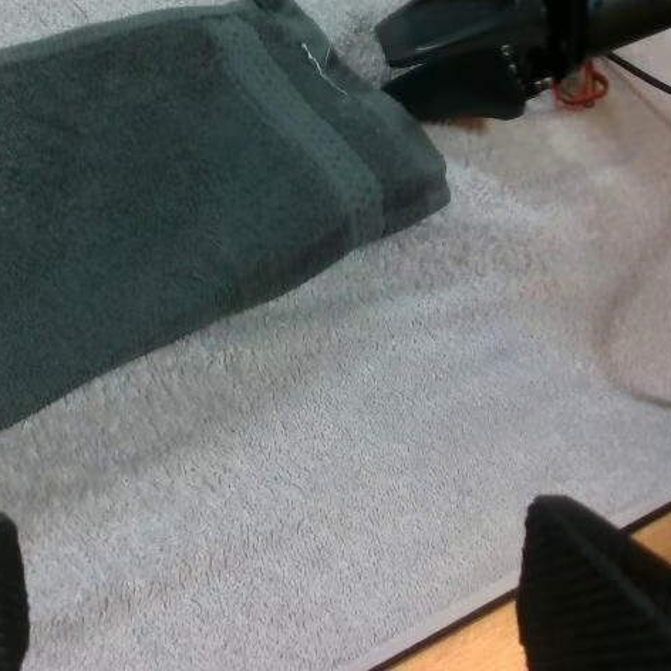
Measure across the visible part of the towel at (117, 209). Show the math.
Real size ≈ 14.2 cm
Edges: (36, 41), (179, 337)
Apparent size = √((179 - 36)² + (337 - 41)²) = 329 px
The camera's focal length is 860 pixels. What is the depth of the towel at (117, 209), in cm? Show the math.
Depth = focal length · real size / apparent size = 860 · 14.2 / 329 = 37.1 cm
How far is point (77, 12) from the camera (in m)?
0.392
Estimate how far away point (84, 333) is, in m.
0.337
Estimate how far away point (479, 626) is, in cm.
37.8
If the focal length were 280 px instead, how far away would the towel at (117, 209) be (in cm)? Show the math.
Depth = focal length · real size / apparent size = 280 · 14.2 / 329 = 12.1 cm
